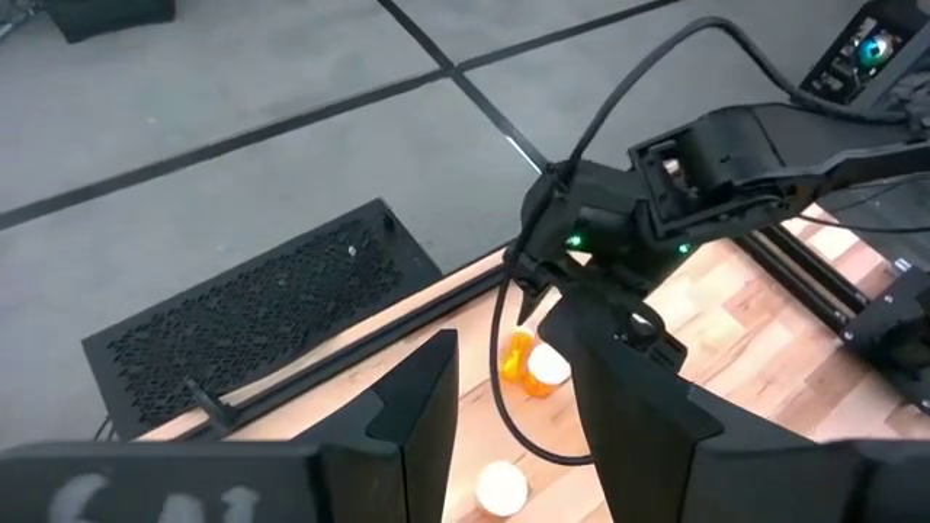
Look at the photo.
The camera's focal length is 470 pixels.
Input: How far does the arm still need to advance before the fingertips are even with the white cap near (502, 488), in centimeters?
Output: Roughly 23.6 centimeters.
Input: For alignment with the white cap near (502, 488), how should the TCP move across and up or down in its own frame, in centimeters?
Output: Right by 1.9 centimeters; down by 28.1 centimeters.
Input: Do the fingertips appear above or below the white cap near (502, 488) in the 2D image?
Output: Above.
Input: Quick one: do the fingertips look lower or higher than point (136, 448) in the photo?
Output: Higher.
